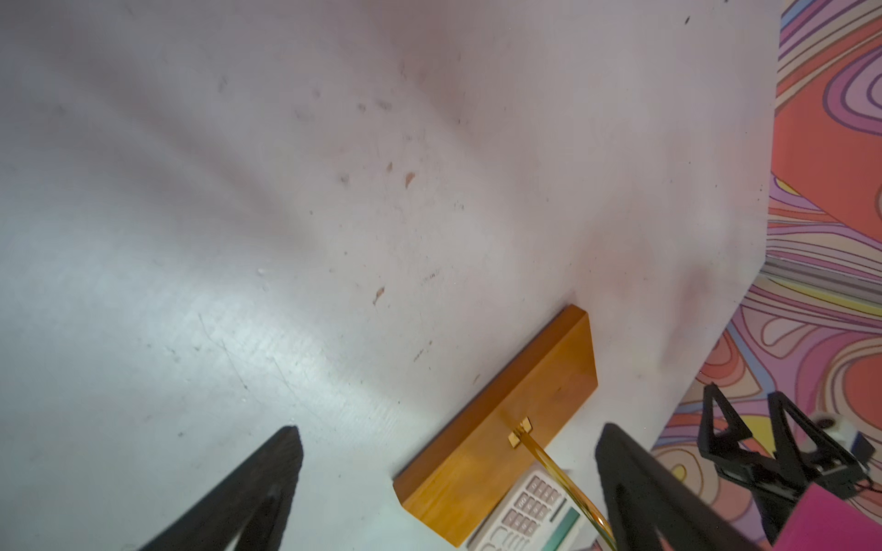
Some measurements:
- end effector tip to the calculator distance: 39.5 cm
